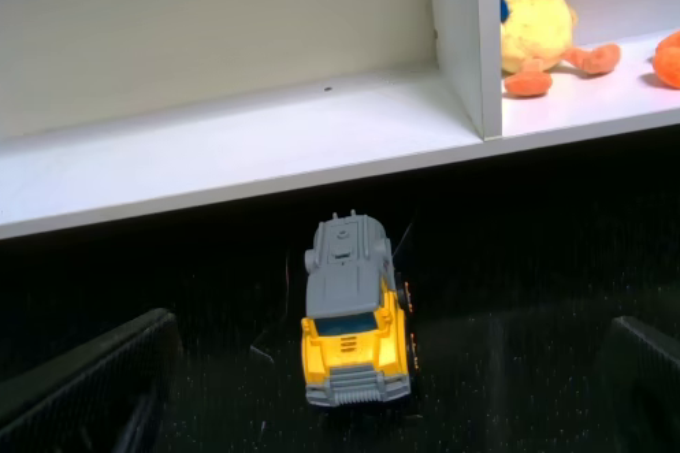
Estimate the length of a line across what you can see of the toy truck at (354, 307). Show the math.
Physical span ≈ 10.9 cm
Opposite edges: (347, 217), (363, 401)
Apparent span = √((363 − 347)² + (401 − 217)²) = 185 px
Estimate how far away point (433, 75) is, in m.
0.410
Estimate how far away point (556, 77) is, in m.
0.352
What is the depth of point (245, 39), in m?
0.438
